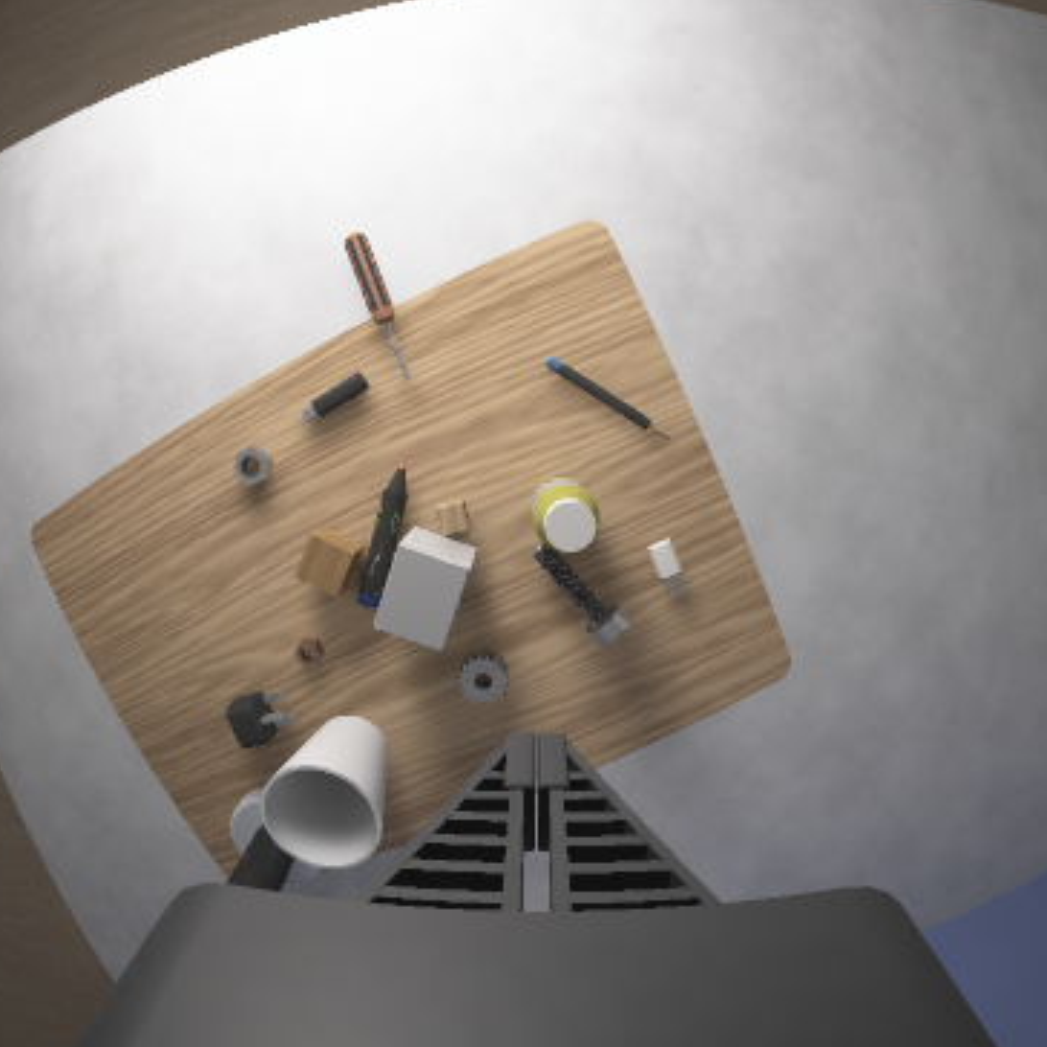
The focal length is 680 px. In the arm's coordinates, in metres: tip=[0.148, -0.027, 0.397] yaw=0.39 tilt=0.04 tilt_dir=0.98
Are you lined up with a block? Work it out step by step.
Block: pixel (453, 516)
Spot straight below the gripper: (521, 533)
Offset right in the image ≈ -0.048 m
Offset up in the image ≈ 0.015 m
Image right, in the arm's axes = (cos(yaw), sin(yaw)) = (cos(0.39), sin(0.39)) = (0.925, 0.380)
Image up, in the arm's axes = (-sin(yaw), cos(yaw)) = (-0.380, 0.925)
Move = offset right × image right + offset up × image up = -0.048 × (0.925, 0.380) + 0.015 × (-0.380, 0.925) = (-0.050, -0.004) m
New position = tip + move = (0.148, -0.027) + (-0.050, -0.004) = (0.098, -0.031) m
Distance to move = √((-0.050)² + (-0.004)²) = 0.050 m
Lined up (within 0.02 m)? 0.050 ≥ 0.02, so no
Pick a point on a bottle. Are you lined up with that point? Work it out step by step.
Bottle: pixel (565, 516)
Spot straight below the gripper: (521, 533)
Offset right in the image ≈ 0.024 m
Offset up in the image ≈ 0.027 m
Image right, in the arm's axes = (cos(yaw), sin(yaw)) = (cos(0.39), sin(0.39)) = (0.925, 0.380)
Image up, in the arm's axes = (-sin(yaw), cos(yaw)) = (-0.380, 0.925)
Move = offset right × image right + offset up × image up = 0.024 × (0.925, 0.380) + 0.027 × (-0.380, 0.925) = (0.012, 0.034) m
New position = tip + move = (0.148, -0.027) + (0.012, 0.034) = (0.160, 0.007) m
Distance to move = √(0.012² + 0.034²) = 0.036 m
Lined up (within 0.02 m)? 0.036 ≥ 0.02, so no
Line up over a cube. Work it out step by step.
Cube: pixel (329, 562)
Spot straight below the gripper: (521, 533)
Offset right in the image ≈ -0.134 m
Offset up in the image ≈ -0.015 m
Image right, in the arm's axes = (cos(yaw), sin(yaw)) = (cos(0.39), sin(0.39)) = (0.925, 0.380)
Image up, in the arm's axes = (-sin(yaw), cos(yaw)) = (-0.380, 0.925)
Move = offset right × image right + offset up × image up = -0.134 × (0.925, 0.380) + (-0.015) × (-0.380, 0.925) = (-0.118, -0.065) m
New position = tip + move = (0.148, -0.027) + (-0.118, -0.065) = (0.030, -0.092) m
Distance to move = √((-0.118)² + (-0.065)²) = 0.135 m
Lined up before moving (within 0.02 m)? 0.135 ≥ 0.02, so no
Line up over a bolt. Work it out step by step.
Bolt: pixel (579, 593)
Spot straight below the gripper: (521, 533)
Offset right in the image ≈ 0.041 m
Offset up in the image ≈ -0.040 m
Image right, in the arm's axes = (cos(yaw), sin(yaw)) = (cos(0.39), sin(0.39)) = (0.925, 0.380)
Image up, in the arm's axes = (-sin(yaw), cos(yaw)) = (-0.380, 0.925)
Move = offset right × image right + offset up × image up = 0.041 × (0.925, 0.380) + (-0.040) × (-0.380, 0.925) = (0.053, -0.021) m
New position = tip + move = (0.148, -0.027) + (0.053, -0.021) = (0.201, -0.048) m
Distance to move = √(0.053² + (-0.021)²) = 0.057 m
Lined up before moving (within 0.02 m)? 0.057 ≥ 0.02, so no
